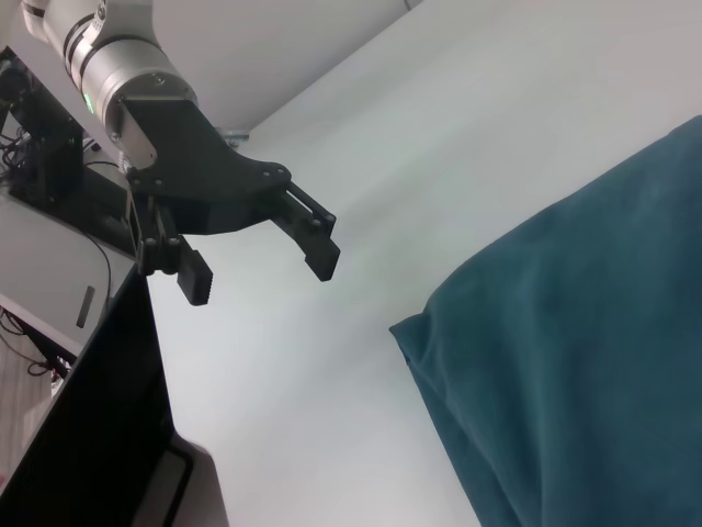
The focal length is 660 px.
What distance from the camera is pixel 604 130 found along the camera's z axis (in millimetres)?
471

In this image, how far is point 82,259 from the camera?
1.607 m

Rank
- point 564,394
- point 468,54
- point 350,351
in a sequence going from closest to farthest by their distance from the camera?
point 564,394 → point 350,351 → point 468,54

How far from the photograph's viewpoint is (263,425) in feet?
1.476

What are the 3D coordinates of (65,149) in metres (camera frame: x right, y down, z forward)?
(-0.645, -0.254, 1.474)

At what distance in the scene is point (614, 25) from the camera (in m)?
0.562

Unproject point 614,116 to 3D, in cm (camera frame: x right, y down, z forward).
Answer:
(18.2, -10.5, 47.7)

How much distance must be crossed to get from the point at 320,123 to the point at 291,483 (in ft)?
1.444

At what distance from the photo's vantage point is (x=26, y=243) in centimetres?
153.1

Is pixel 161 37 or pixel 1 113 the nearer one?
pixel 161 37

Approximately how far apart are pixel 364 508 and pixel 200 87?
1.871ft

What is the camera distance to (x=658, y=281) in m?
0.360

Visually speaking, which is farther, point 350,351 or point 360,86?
point 360,86

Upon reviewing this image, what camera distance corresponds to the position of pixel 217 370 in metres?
0.521

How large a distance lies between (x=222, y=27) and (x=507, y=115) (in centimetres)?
37.0

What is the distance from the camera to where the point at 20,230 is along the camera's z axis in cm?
152.0

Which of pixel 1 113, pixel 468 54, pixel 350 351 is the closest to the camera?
pixel 350 351

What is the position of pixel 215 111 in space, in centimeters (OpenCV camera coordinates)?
(-17.1, -18.5, 80.1)

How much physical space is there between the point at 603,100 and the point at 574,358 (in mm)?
237

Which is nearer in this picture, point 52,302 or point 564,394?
point 564,394

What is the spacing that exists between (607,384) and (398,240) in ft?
0.731

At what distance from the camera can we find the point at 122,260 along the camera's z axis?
1.670 meters

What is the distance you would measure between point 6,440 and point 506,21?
5.423ft
